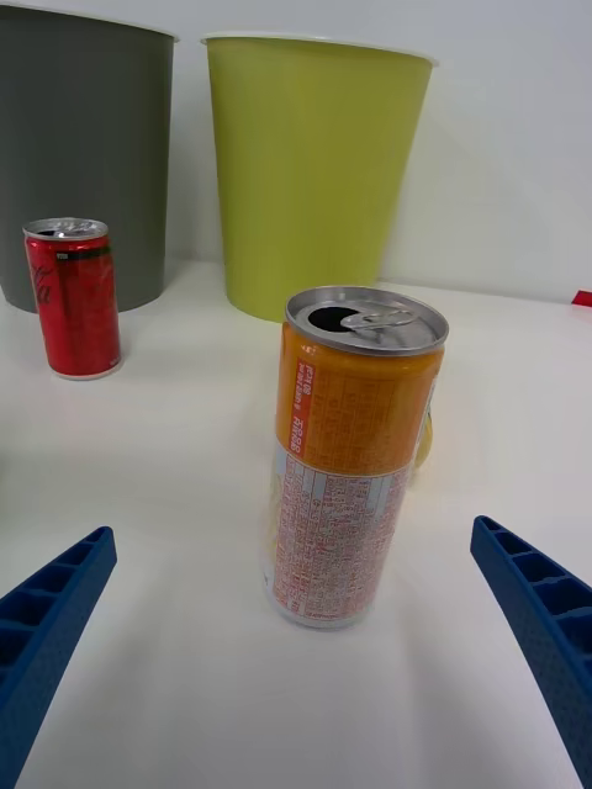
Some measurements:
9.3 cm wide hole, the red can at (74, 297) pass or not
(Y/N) Y
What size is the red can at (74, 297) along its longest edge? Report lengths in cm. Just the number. 11.2
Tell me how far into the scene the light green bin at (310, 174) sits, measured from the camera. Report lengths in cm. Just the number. 39.5
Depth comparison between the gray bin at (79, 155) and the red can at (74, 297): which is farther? gray bin
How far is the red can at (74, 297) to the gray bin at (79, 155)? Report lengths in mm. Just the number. 133
